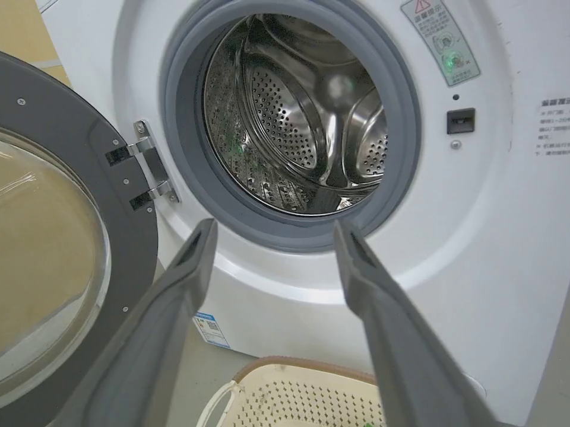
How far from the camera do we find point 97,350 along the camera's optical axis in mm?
414

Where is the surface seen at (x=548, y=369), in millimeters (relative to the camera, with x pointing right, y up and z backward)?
(458, -270, -503)

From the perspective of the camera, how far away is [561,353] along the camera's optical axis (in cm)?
52.0

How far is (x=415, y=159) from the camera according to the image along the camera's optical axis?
11.97 inches

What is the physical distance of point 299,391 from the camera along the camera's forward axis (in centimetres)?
48.7

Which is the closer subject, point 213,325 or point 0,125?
point 0,125

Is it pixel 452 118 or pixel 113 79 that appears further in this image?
pixel 113 79

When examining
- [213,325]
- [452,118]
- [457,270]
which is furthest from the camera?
[213,325]

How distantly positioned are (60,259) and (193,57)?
0.315m

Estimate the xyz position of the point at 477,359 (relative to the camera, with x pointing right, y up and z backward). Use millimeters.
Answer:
(250, -191, -383)

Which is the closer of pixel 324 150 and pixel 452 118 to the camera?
pixel 452 118

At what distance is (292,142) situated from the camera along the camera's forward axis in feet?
2.382

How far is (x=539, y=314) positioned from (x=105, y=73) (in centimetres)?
60.9

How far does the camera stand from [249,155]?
686 millimetres

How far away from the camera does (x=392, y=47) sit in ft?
0.865

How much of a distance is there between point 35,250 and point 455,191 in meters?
0.498

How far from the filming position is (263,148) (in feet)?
2.350

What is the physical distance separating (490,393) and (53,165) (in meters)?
0.659

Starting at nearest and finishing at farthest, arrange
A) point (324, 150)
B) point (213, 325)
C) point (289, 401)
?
1. point (289, 401)
2. point (213, 325)
3. point (324, 150)

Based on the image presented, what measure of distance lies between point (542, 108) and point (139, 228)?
0.489 meters

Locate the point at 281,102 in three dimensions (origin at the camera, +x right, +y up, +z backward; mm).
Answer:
(-10, 261, -685)

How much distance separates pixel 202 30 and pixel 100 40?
0.164 m

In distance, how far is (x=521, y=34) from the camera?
8.23 inches
